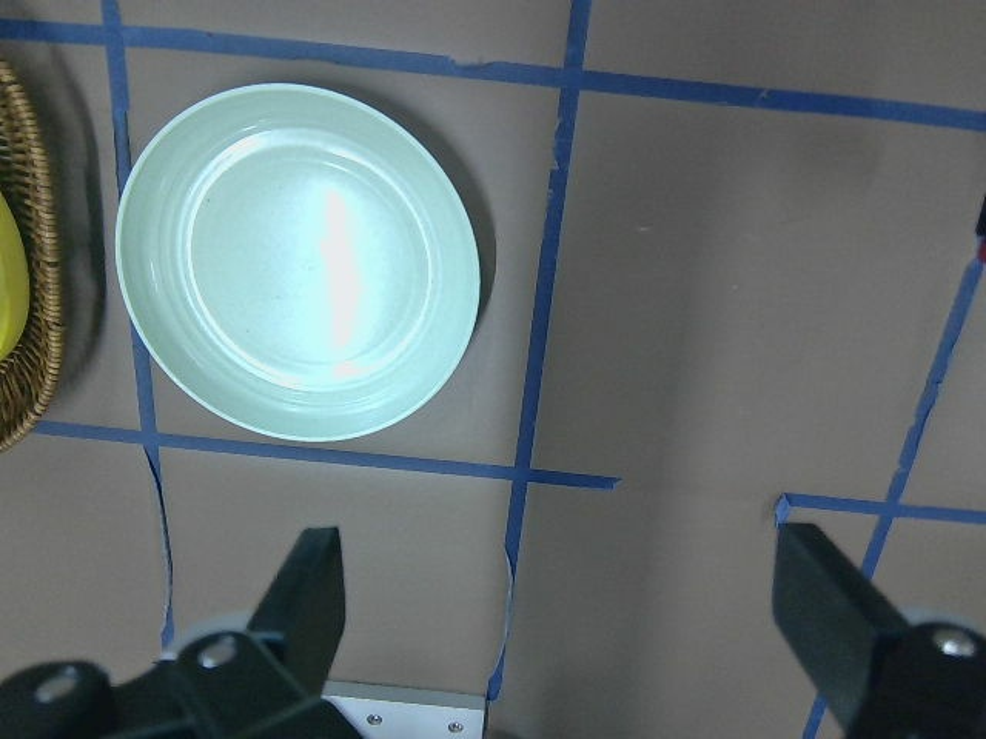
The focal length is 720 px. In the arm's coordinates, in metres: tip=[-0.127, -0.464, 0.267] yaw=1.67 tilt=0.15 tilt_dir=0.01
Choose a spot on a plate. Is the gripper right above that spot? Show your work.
Plate: pixel (299, 265)
Where the gripper would land: (540, 271)
Gap right in the image ≈ -0.134 m
Gap up in the image ≈ 0.007 m
Image right, in the arm's axes = (cos(yaw), sin(yaw)) = (cos(1.67), sin(1.67)) = (-0.099, 0.995)
Image up, in the arm's axes = (-sin(yaw), cos(yaw)) = (-0.995, -0.099)
Move = gap right × image right + gap up × image up = -0.134 × (-0.099, 0.995) + 0.007 × (-0.995, -0.099) = (0.006, -0.134) m
Target = tip + move = (-0.127, -0.464) + (0.006, -0.134) = (-0.121, -0.598) m
Distance to move = √(0.006² + (-0.134)²) = 0.134 m
Lined up (within 0.02 m)? 0.134 ≥ 0.02, so no
